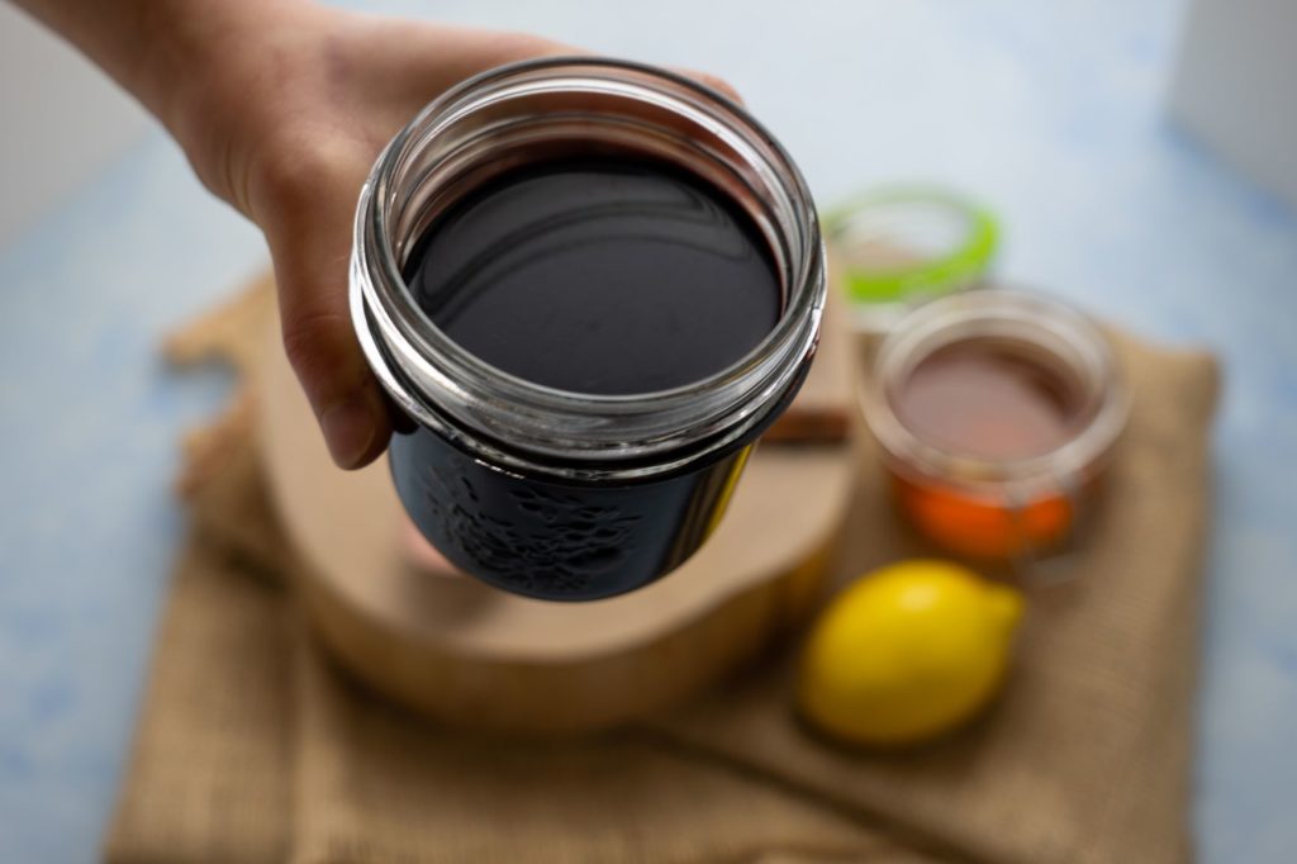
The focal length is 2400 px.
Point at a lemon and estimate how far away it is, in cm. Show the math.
Location: (907, 651)
Opposite edges: (801, 708), (1018, 594)
Apparent size = √((1018 − 801)² + (708 − 594)²) = 245 px
Real size ≈ 7.7 cm
Depth = focal length × real size / apparent size = 2400 × 7.7 / 245 = 75.4 cm
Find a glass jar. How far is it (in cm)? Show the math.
Location: (545, 440)
Opposite edges: (552, 596), (595, 58)
Apparent size = √((595 − 552)² + (596 − 58)²) = 540 px
Real size ≈ 11.0 cm
Depth = focal length × real size / apparent size = 2400 × 11.0 / 540 = 48.9 cm
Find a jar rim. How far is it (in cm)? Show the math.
Location: (549, 408)
Opposite edges: (350, 294), (825, 290)
Apparent size = √((825 − 350)² + (294 − 290)²) = 475 px
Real size ≈ 9.4 cm
Depth = focal length × real size / apparent size = 2400 × 9.4 / 475 = 47.5 cm
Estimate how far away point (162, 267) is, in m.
0.954
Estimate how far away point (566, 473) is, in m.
0.475
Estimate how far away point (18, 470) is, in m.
0.883
